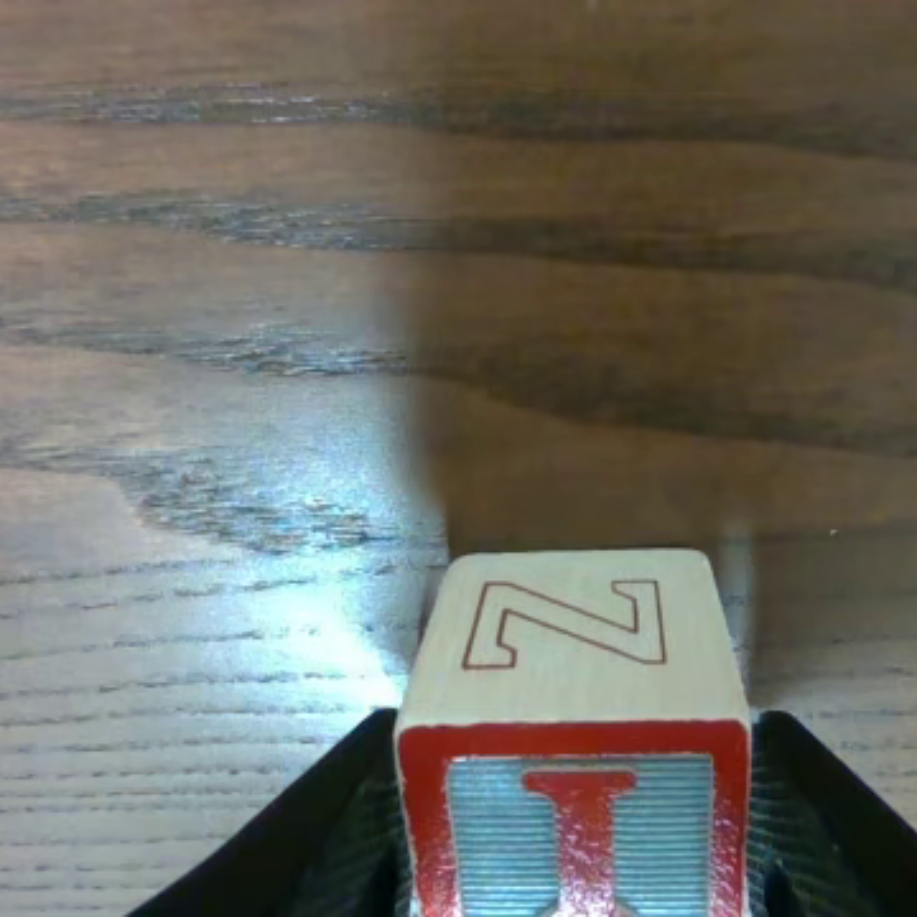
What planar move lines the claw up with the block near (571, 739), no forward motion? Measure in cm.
Right: 0.1 centimeters, then up: 2.0 centimeters.
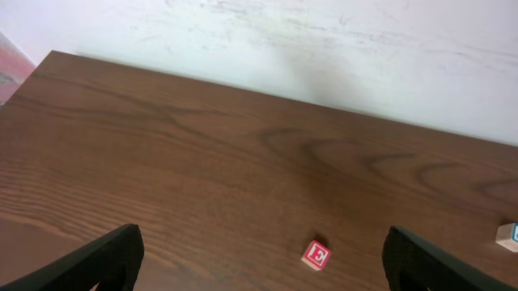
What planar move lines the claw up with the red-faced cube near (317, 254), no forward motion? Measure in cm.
Right: 8.2 centimeters, then down: 23.4 centimeters.
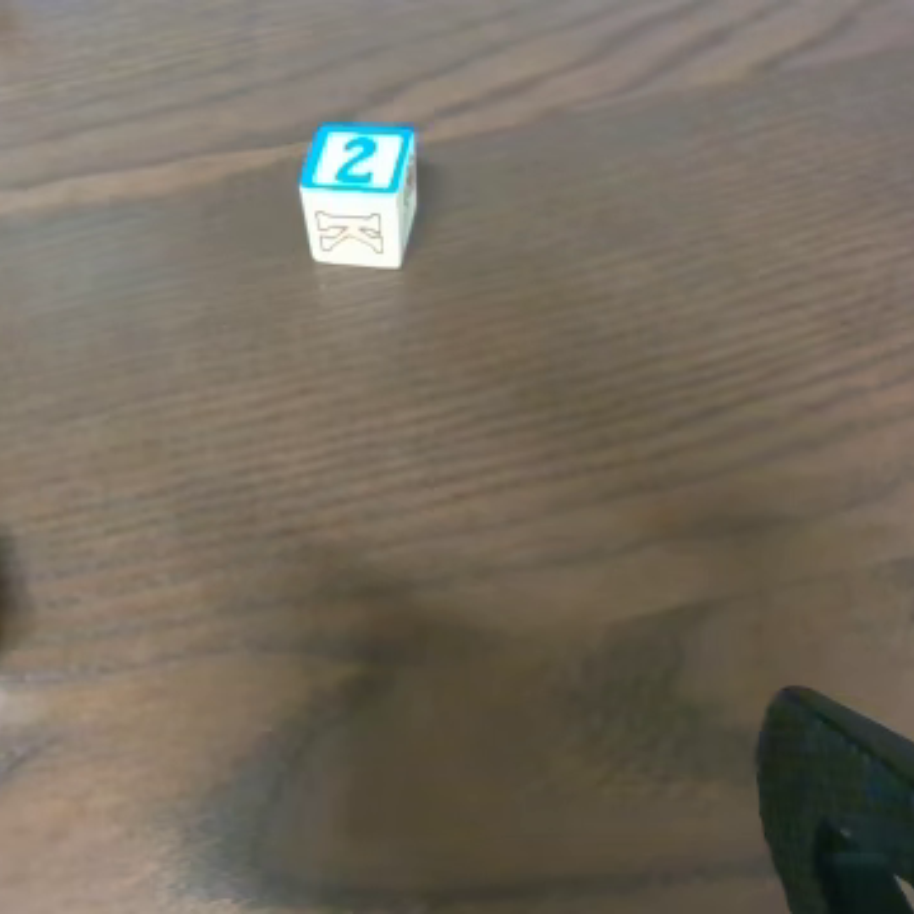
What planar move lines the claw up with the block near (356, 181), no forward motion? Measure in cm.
Right: 0.2 centimeters, then up: 4.4 centimeters.
